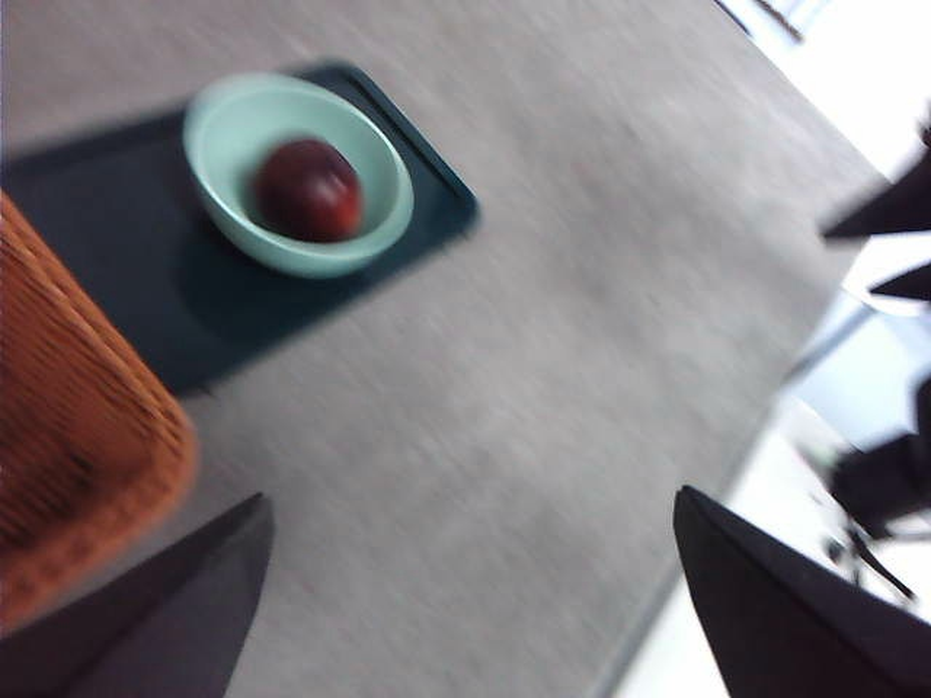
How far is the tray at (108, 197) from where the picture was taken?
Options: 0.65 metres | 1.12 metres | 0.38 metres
0.38 metres
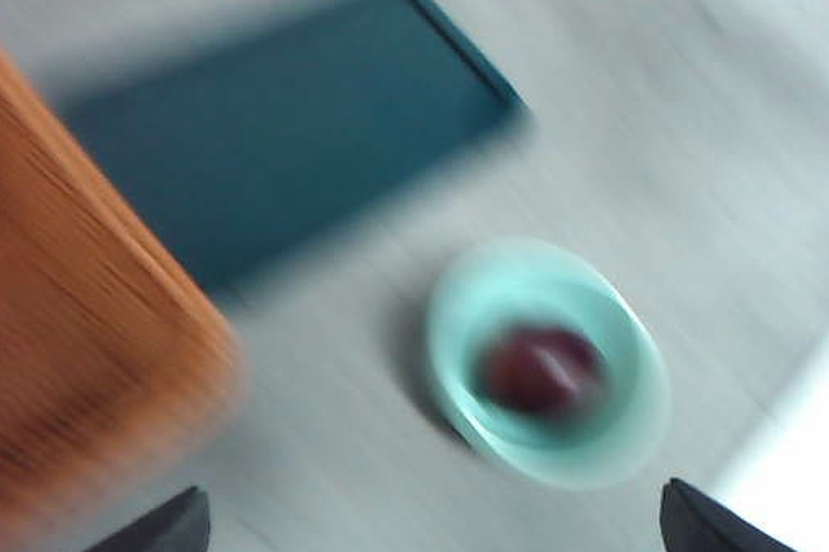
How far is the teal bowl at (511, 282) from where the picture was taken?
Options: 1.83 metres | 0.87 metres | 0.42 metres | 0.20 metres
0.42 metres
